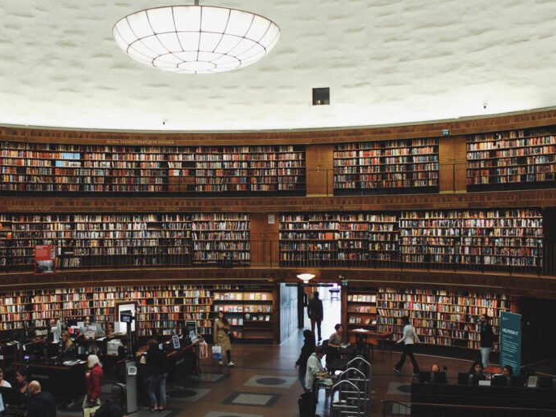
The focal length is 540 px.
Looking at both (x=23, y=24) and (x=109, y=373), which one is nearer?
(x=23, y=24)

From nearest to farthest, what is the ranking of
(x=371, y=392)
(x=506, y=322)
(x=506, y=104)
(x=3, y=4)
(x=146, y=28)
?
(x=146, y=28) < (x=3, y=4) < (x=371, y=392) < (x=506, y=322) < (x=506, y=104)

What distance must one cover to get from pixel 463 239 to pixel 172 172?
771cm

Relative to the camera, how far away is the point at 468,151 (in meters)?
13.5

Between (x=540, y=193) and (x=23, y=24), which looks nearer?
(x=23, y=24)

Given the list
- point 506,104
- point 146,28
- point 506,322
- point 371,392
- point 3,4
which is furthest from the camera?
point 506,104

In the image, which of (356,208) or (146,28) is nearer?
(146,28)

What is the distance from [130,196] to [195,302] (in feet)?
11.2

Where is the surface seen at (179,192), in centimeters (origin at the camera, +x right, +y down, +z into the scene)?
(-273, -45, 1486)

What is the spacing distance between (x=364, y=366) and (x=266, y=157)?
6.75m

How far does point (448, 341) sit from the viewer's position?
43.4 feet

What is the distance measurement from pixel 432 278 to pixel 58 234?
369 inches

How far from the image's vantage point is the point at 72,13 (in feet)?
24.8

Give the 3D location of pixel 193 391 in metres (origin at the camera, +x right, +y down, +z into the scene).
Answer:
(-1.58, 3.40, 10.04)

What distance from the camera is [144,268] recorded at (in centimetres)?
1406

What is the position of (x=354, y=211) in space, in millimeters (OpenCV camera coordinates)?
(2010, 86, 14573)

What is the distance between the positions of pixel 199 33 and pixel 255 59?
4.12 ft

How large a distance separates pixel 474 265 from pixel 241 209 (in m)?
5.92

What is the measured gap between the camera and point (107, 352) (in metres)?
11.1

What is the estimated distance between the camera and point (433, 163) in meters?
13.9

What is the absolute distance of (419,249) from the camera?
45.6ft

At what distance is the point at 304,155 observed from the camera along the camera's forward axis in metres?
14.9

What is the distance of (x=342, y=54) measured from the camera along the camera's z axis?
9470mm
